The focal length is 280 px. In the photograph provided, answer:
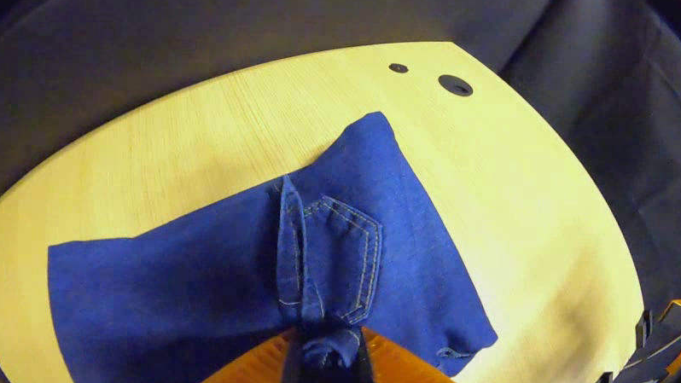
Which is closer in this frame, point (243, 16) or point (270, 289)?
point (270, 289)

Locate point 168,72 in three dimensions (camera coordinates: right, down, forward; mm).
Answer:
(-195, -162, 241)

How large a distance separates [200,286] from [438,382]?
0.16 metres

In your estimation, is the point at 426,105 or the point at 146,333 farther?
the point at 426,105

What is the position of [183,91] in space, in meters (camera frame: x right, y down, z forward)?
(-0.195, -0.148, 0.283)

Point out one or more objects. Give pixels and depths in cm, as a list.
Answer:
- blue jeans (187, 300): 15.0 cm
- wooden table (170, 138): 24.9 cm
- back pocket (340, 258): 16.5 cm

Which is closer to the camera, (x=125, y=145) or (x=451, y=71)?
(x=125, y=145)

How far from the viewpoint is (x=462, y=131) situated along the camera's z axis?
0.30 m

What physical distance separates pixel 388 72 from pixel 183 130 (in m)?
0.28

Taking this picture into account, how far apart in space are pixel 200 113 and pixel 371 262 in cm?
25.8

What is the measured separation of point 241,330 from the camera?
141mm

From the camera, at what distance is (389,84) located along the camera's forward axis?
0.33 metres

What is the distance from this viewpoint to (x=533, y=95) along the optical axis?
560 millimetres

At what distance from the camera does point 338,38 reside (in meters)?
0.33

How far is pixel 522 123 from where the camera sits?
34.6cm

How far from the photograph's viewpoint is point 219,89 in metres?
0.29

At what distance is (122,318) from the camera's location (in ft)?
0.41

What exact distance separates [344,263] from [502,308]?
16.0 centimetres
